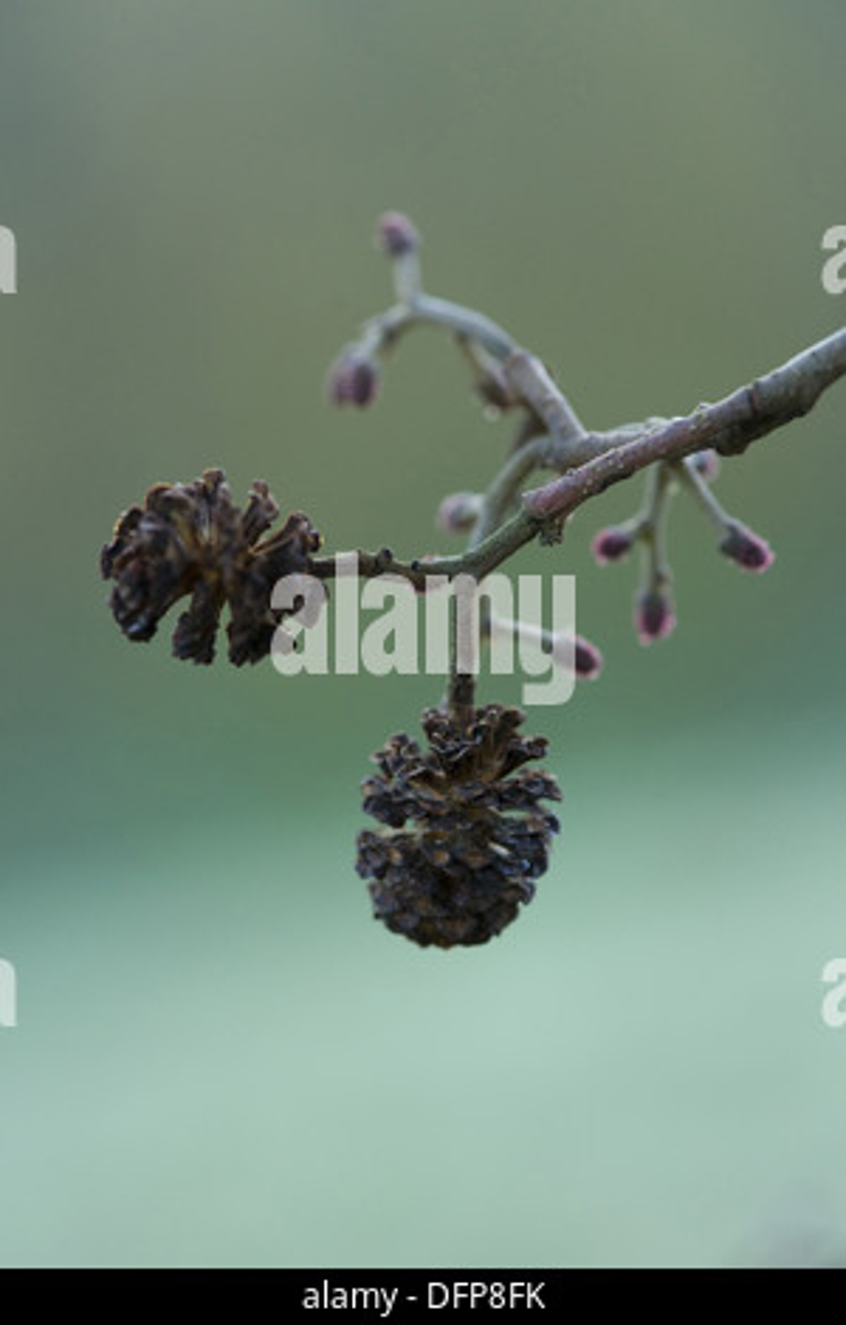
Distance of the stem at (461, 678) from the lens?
17.6 cm

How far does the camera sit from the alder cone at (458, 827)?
17.8 cm

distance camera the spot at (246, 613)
16.3 cm

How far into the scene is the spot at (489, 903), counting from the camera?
17.7 cm

